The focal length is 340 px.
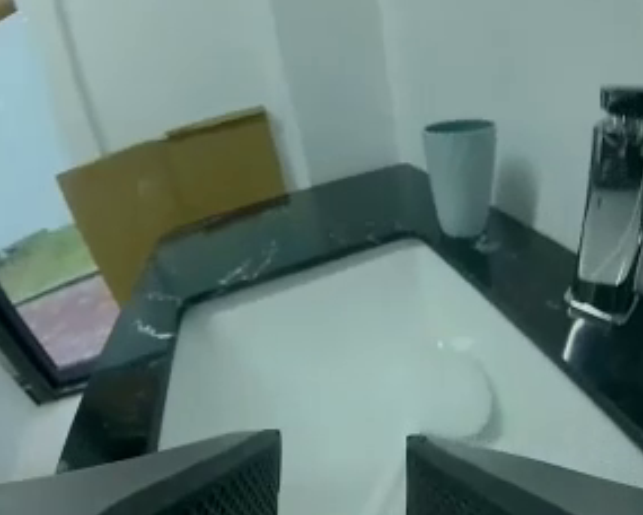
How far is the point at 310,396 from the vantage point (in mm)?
305

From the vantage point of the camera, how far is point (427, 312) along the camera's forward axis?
35.8cm

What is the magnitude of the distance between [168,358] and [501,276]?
38.5 cm

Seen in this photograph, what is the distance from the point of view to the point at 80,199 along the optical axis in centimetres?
101.6

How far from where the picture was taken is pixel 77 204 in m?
1.02

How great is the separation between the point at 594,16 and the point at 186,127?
1.11m

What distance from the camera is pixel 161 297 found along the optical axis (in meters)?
0.48

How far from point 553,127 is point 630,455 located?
1.122 feet

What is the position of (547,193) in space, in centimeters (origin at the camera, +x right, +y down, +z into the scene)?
(28.4, -8.3, 37.7)

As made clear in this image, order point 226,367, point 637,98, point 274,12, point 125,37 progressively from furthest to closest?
point 125,37 > point 274,12 > point 226,367 > point 637,98

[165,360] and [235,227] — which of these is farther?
[235,227]

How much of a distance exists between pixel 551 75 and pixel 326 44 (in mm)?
512

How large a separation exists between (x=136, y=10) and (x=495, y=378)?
4.270 ft

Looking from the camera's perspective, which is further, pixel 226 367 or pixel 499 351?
pixel 226 367

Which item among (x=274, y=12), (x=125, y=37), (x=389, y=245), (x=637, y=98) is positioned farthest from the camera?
(x=125, y=37)

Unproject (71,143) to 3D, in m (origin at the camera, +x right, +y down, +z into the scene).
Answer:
(-0.880, -0.399, 1.034)

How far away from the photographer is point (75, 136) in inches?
40.44

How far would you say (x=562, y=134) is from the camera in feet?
1.06

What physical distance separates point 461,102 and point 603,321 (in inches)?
15.62

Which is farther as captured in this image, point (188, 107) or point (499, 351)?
point (188, 107)

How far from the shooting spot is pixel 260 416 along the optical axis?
0.29 metres

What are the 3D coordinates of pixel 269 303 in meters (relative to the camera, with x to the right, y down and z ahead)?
(-0.068, 0.060, 0.440)

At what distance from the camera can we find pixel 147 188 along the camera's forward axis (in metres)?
1.10
